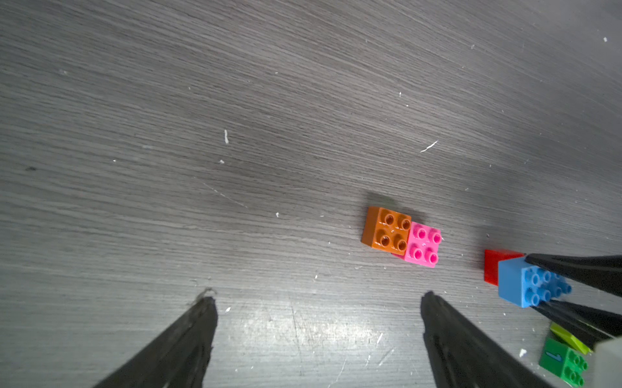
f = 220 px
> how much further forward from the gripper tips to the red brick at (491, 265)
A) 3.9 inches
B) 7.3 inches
A
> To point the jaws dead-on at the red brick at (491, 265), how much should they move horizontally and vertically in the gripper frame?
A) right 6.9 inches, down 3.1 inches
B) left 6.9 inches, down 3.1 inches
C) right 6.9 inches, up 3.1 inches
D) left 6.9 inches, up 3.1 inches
A
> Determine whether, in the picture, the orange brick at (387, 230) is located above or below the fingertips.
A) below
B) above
B
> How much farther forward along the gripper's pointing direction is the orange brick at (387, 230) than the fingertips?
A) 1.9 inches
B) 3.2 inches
B
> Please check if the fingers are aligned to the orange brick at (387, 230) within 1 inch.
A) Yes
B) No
B
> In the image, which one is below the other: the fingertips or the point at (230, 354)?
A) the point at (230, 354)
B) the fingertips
A
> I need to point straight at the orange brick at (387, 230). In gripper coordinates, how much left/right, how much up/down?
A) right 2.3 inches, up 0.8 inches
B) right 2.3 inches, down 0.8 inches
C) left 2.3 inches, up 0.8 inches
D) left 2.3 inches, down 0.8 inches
B
